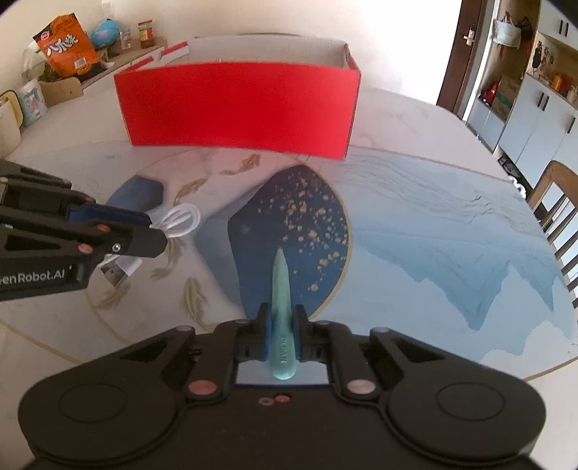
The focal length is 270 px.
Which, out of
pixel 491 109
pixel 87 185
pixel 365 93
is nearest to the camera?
pixel 87 185

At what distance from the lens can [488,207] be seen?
0.26 meters

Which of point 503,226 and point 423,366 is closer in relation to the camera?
point 423,366

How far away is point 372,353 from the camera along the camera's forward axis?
8.2 centimetres

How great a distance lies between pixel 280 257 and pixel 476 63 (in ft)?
10.34

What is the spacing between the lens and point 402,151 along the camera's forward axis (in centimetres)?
31.3

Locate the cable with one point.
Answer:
(181, 219)

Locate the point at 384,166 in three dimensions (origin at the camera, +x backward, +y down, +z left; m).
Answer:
(-0.287, -0.093, -0.118)

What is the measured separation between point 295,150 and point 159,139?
170mm

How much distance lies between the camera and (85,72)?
0.50 m

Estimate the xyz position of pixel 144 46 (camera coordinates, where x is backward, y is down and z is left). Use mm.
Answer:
(-808, -872, 604)

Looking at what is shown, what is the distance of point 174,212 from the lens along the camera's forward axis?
0.530ft

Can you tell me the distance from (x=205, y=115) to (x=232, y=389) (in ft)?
0.92

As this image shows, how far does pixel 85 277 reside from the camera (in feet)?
0.29

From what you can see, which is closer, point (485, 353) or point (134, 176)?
point (485, 353)

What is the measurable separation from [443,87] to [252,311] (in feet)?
10.40

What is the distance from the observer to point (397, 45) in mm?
823

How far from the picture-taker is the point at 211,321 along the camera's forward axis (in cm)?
16.8
